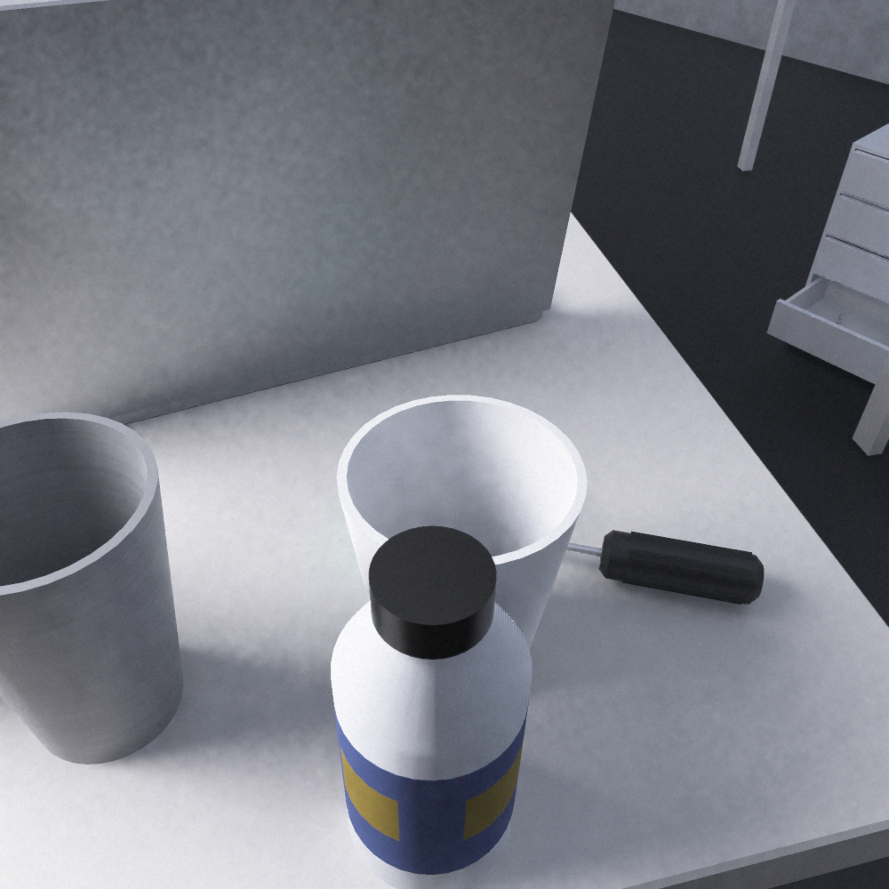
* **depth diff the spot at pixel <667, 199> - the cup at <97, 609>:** 228 cm
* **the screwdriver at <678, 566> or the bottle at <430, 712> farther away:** the screwdriver
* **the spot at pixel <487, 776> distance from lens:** 22 cm
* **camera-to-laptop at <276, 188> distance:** 36 cm
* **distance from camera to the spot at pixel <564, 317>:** 50 cm
